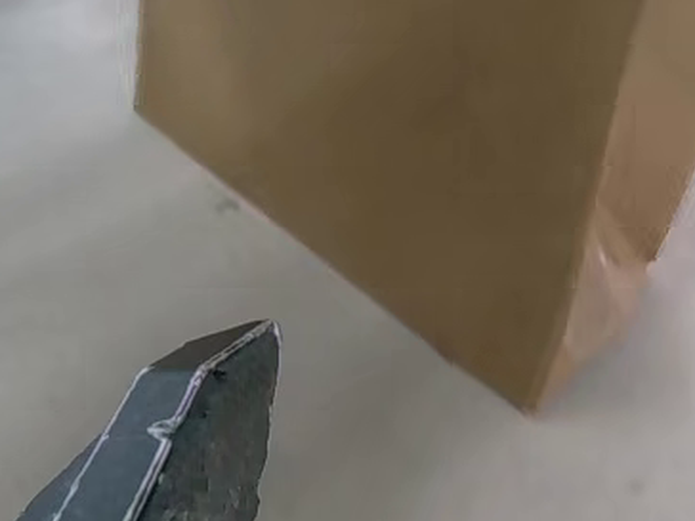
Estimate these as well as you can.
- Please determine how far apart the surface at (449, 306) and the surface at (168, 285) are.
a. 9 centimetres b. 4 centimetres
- a. 9 centimetres
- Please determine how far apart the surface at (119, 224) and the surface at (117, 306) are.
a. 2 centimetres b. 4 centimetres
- b. 4 centimetres
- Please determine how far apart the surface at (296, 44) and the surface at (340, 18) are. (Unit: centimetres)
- 2 centimetres
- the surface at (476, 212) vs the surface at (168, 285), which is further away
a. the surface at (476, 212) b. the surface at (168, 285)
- b. the surface at (168, 285)
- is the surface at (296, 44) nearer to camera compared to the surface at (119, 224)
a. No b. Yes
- b. Yes
